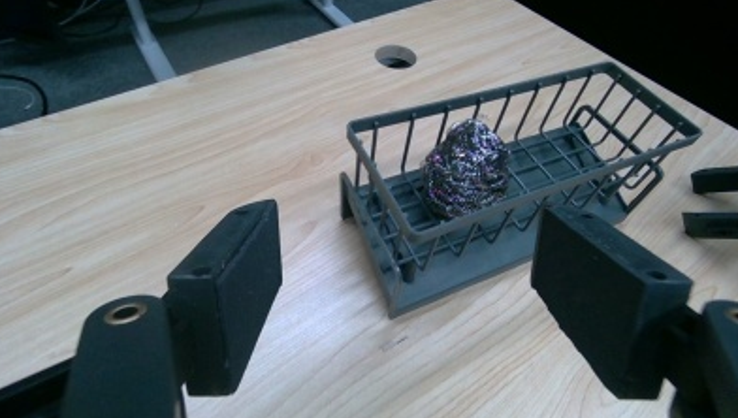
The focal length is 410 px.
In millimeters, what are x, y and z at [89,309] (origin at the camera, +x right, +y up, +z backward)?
(-187, -68, -271)

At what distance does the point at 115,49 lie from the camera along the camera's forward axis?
147.6 centimetres

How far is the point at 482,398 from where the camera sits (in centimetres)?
26.0

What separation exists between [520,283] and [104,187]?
342 mm

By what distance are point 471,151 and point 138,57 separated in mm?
1598

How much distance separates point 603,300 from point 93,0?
208.2 cm

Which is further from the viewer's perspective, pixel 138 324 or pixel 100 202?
pixel 100 202

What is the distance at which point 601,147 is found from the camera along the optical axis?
1.354 ft

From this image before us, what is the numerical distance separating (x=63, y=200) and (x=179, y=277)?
0.330m

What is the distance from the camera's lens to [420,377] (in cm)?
26.5

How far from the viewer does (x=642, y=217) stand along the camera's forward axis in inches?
14.19

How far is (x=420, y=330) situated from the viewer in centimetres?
28.3

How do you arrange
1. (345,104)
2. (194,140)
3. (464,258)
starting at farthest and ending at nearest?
1. (345,104)
2. (194,140)
3. (464,258)

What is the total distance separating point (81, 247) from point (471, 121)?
29.1 cm

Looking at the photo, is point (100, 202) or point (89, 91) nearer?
point (100, 202)

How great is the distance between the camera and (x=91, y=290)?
27.9 cm

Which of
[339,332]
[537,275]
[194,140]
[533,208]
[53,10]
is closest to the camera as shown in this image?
[537,275]

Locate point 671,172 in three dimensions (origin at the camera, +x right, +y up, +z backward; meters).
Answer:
(0.299, 0.036, -0.400)

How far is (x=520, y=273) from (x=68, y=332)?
1.042ft

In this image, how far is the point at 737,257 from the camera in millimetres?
344

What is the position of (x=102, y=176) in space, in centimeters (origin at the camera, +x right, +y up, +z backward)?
(-22.2, 2.8, -33.7)

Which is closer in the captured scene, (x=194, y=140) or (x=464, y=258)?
(x=464, y=258)

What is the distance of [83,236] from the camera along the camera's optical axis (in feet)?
0.993
